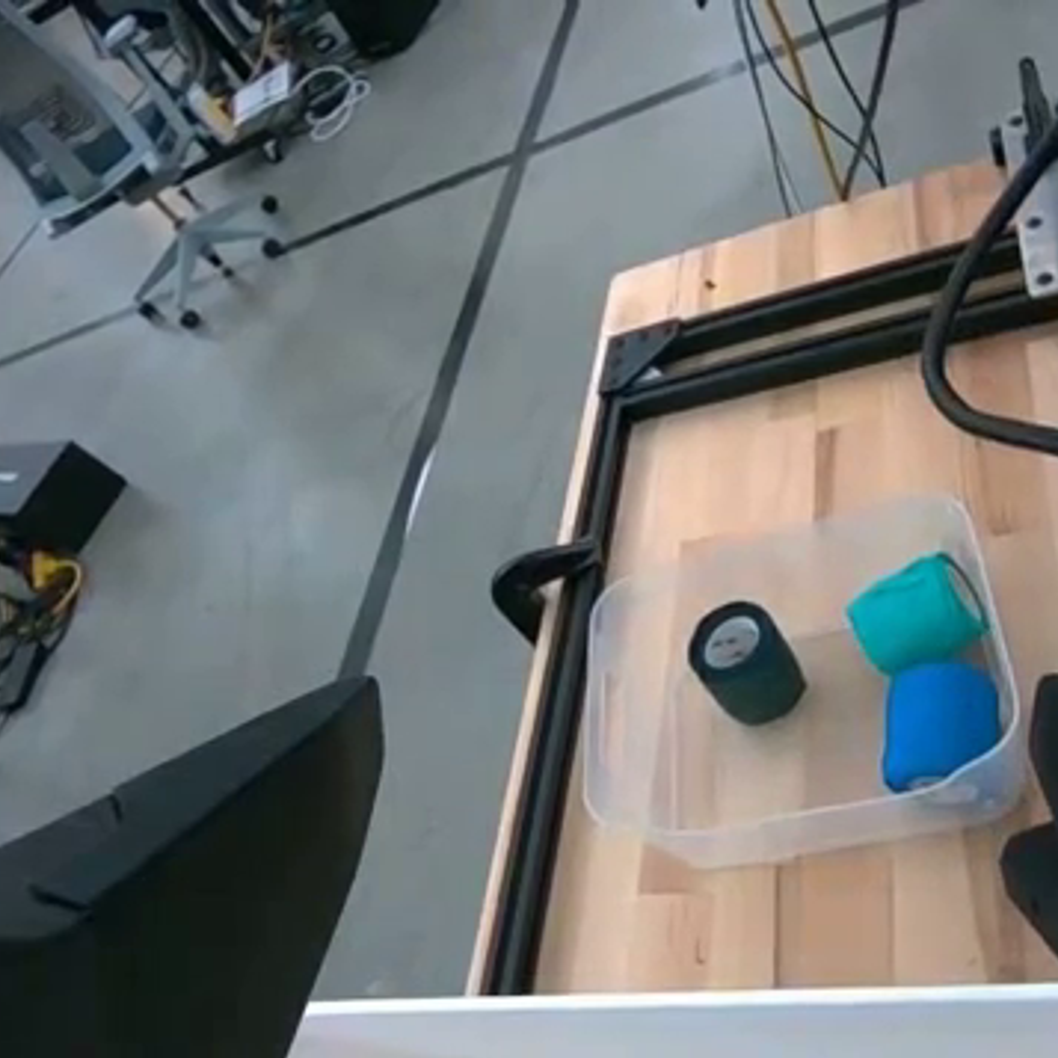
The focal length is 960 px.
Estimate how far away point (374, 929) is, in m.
1.675
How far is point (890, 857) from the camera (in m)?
0.441
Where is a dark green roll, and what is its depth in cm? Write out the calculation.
Pixel: (745, 665)
Edges: (712, 614), (779, 715)
Span in pixels = sqrt((779 - 712)^2 + (715 - 614)^2) = 121 px
Physical span ≈ 6.3 cm
Distance from the camera = focal length * physical span / span in pixels = 960 * 6.3 / 121 = 50.0 cm
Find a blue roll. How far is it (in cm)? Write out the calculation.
Pixel: (943, 694)
Edges: (884, 727), (1000, 727)
Span in pixels = 1000 - 884 = 116 px
Physical span ≈ 4.9 cm
Distance from the camera = focal length * physical span / span in pixels = 960 * 4.9 / 116 = 40.6 cm
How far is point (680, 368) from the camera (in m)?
0.703
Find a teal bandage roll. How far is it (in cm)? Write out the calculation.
Pixel: (917, 617)
Edges: (863, 645), (974, 589)
Span in pixels = sqrt((974 - 863)^2 + (645 - 589)^2) = 124 px
Physical span ≈ 5.8 cm
Distance from the camera = focal length * physical span / span in pixels = 960 * 5.8 / 124 = 44.9 cm
